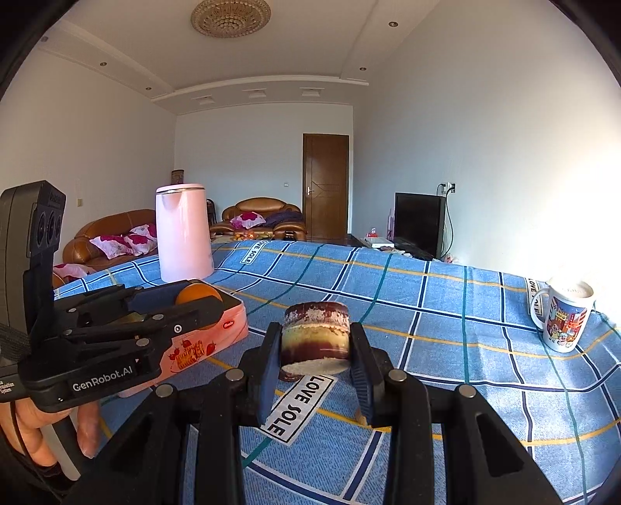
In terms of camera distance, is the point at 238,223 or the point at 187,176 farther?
the point at 187,176

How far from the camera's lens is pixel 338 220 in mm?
4583

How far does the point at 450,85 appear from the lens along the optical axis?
1.159 m

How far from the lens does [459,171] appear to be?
53.11 inches

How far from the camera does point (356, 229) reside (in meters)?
4.246

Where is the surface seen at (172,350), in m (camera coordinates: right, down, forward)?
(-0.150, 0.088, 0.212)

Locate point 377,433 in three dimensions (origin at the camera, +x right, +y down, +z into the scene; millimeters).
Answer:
(53, 138, 159)

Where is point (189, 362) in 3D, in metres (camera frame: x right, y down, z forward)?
(-0.141, 0.108, 0.230)

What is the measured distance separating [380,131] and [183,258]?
10.197 ft

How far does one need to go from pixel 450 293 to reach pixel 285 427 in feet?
1.104

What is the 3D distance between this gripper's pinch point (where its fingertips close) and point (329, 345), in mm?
34

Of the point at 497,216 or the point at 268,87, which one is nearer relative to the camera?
the point at 497,216

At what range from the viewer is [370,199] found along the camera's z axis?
11.106 ft

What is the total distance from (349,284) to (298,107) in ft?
14.962

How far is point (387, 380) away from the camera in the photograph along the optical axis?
0.243 ft

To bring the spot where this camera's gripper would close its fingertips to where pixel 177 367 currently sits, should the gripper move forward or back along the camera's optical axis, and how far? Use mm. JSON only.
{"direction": "forward", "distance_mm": 88}

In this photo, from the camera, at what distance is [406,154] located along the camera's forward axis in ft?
6.979

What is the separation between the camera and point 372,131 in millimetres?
3055

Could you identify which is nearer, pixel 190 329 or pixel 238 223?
pixel 190 329

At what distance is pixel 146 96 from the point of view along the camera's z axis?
2.421m

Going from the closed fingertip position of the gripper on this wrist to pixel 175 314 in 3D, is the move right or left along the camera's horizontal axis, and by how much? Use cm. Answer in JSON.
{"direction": "left", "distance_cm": 8.0}

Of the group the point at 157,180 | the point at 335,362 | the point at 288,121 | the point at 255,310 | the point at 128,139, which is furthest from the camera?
the point at 288,121

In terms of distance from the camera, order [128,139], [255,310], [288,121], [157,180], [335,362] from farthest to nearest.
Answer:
1. [288,121]
2. [157,180]
3. [128,139]
4. [255,310]
5. [335,362]

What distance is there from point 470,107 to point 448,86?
340 millimetres

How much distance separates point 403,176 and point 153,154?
3.917 metres

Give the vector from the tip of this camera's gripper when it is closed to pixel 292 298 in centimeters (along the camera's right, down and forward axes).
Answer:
(-3.8, 1.7, 28.5)

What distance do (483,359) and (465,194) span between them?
149.9cm
